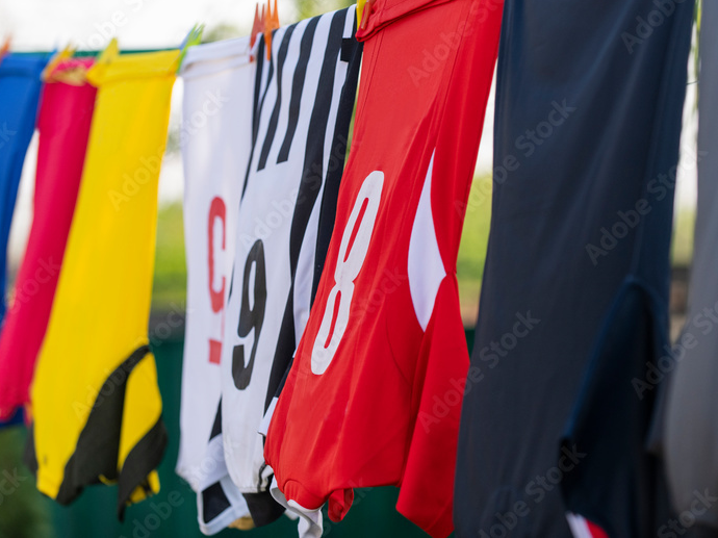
Say which is nearer to the lens: the hanging laundry located at <282, 228> or the red jersey located at <44, 242>.
the hanging laundry

Give me a length estimate for the red jersey located at <44, 242>. [cm] A rough figure will do. Write numbers in words.
fifty-seven centimetres

longest dimension the yellow shirt
[cm] A rough figure will do. Write numbers in words.
sixty-three centimetres

how long the hanging laundry located at <282, 228> is? [cm] A rough figure will do. Write numbers in words.
sixty-one centimetres

